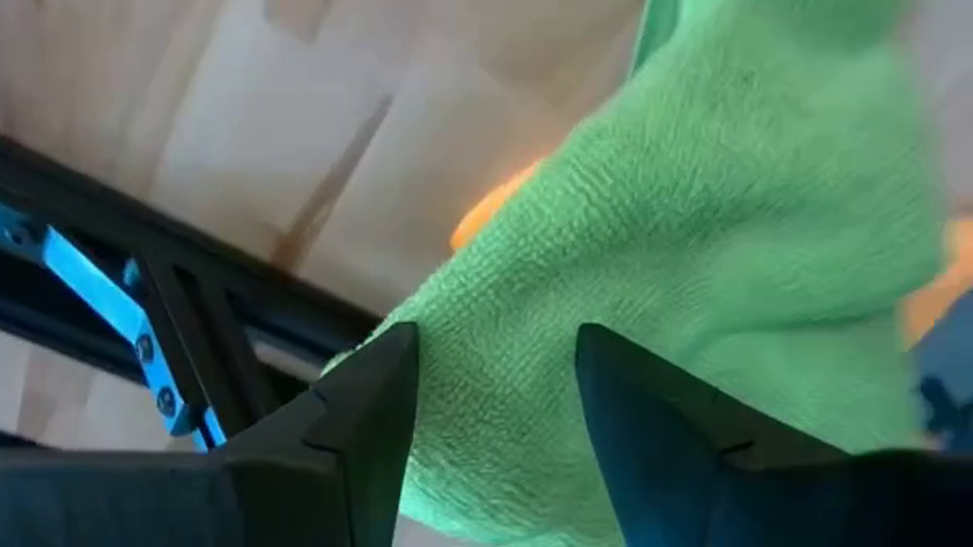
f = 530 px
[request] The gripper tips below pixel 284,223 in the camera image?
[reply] yes
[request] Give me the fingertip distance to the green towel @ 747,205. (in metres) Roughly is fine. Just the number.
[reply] 0.06
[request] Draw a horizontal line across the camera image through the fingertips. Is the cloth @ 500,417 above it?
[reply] no
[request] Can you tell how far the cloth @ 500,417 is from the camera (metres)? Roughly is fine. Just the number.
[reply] 0.11
